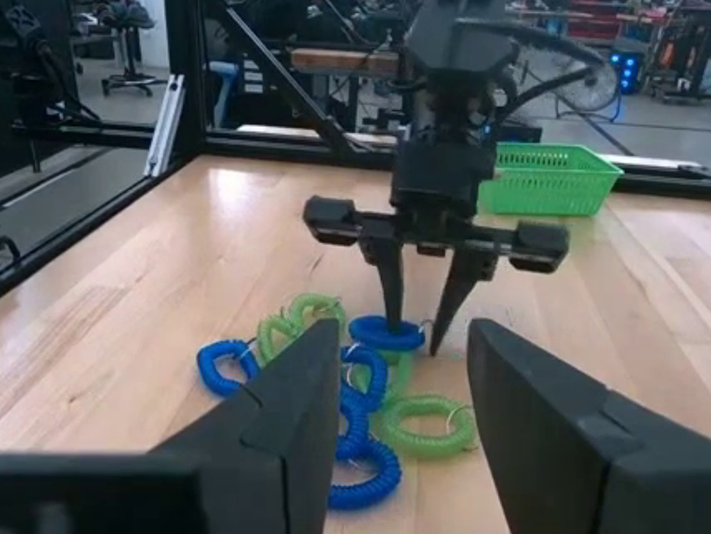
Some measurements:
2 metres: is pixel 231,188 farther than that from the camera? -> Nope.
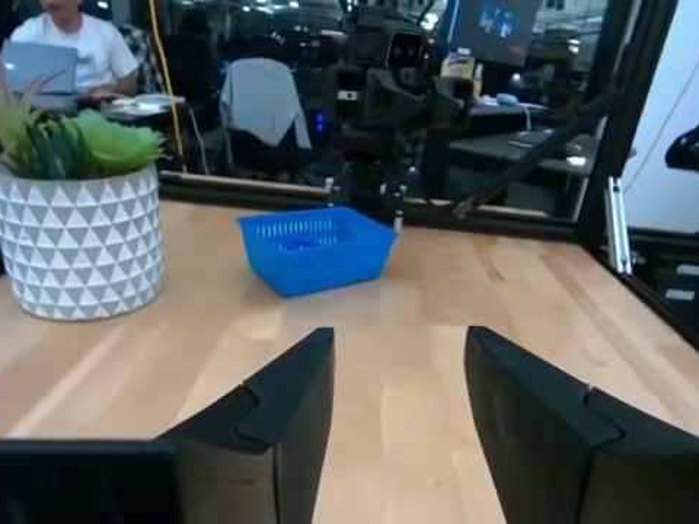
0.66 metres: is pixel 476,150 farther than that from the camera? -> Yep.
